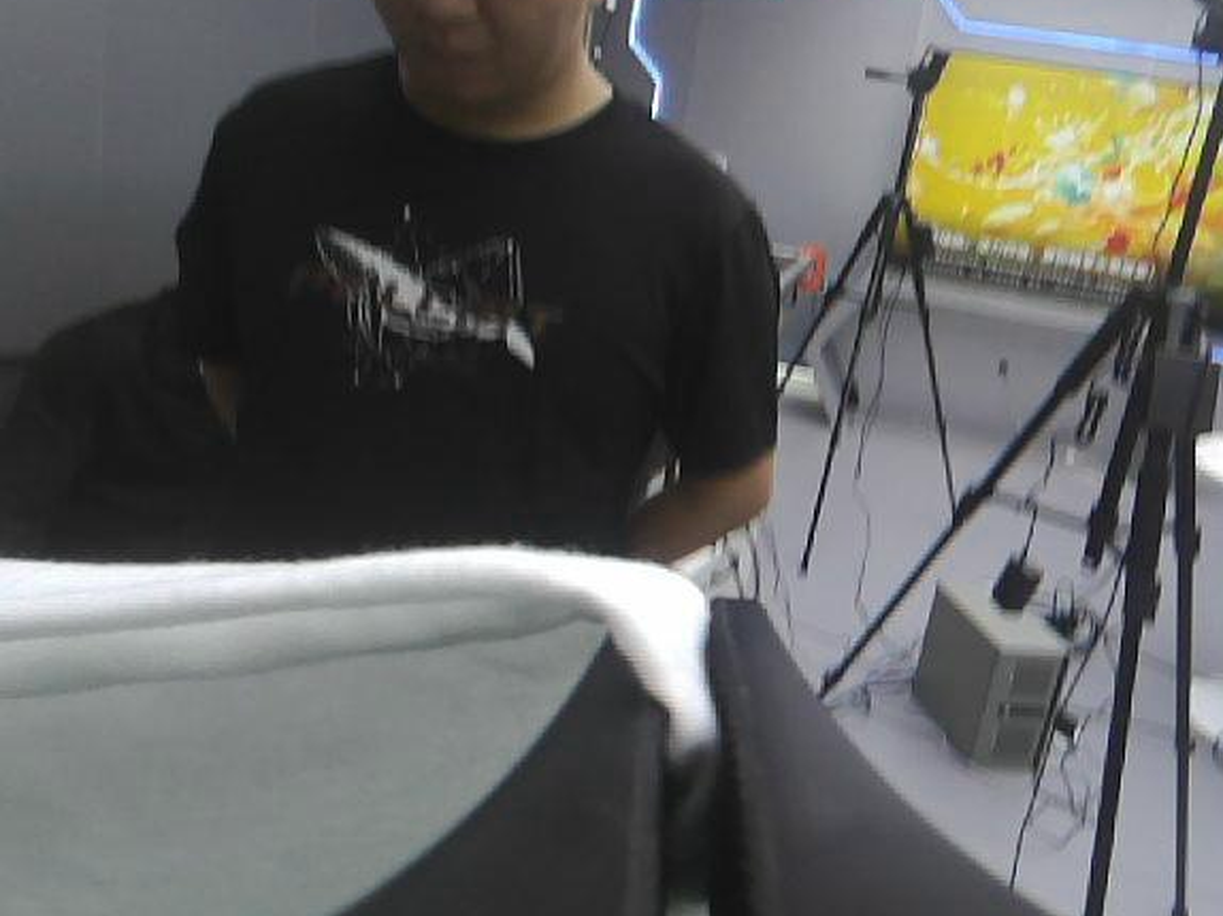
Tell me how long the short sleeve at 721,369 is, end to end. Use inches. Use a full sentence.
The estimated length of the short sleeve at 721,369 is 7.0 in.
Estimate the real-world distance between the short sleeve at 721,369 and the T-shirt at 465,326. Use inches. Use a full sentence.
A string stretched from the short sleeve at 721,369 to the T-shirt at 465,326 would measure 7.2 in.
